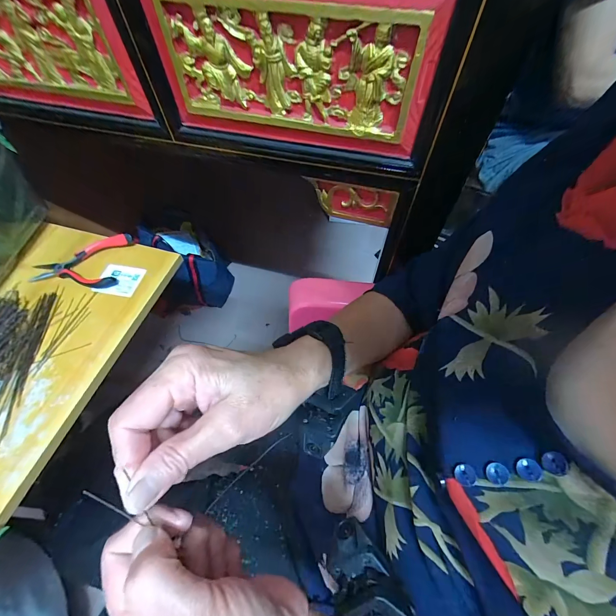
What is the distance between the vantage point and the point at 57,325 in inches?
14.84

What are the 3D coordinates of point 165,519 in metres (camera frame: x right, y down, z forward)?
(-0.075, 0.111, 0.155)

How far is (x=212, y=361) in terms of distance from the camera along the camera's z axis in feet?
0.558

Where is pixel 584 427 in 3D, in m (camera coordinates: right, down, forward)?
(0.141, 0.061, 0.150)

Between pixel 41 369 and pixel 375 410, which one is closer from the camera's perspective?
pixel 375 410

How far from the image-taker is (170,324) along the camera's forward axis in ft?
3.087

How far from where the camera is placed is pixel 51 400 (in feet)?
1.077

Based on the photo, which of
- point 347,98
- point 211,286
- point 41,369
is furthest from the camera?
point 211,286

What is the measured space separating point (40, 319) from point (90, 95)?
28.0 cm

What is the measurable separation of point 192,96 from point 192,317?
758mm

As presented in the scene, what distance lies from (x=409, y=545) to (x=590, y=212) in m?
0.247

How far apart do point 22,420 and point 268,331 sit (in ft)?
2.454

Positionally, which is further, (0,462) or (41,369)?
(41,369)

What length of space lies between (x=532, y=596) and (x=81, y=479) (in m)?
0.787

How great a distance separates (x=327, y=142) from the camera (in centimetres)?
30.5

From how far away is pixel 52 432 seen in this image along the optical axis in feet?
1.023

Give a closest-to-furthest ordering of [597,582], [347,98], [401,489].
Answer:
[597,582], [401,489], [347,98]

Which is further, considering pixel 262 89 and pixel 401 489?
pixel 262 89

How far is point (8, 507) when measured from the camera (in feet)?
0.920

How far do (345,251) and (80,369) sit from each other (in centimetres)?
91.0

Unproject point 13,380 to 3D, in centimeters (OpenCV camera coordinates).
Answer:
(-34.0, 8.4, 34.1)

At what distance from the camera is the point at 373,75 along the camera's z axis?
9.66 inches

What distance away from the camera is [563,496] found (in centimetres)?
15.6
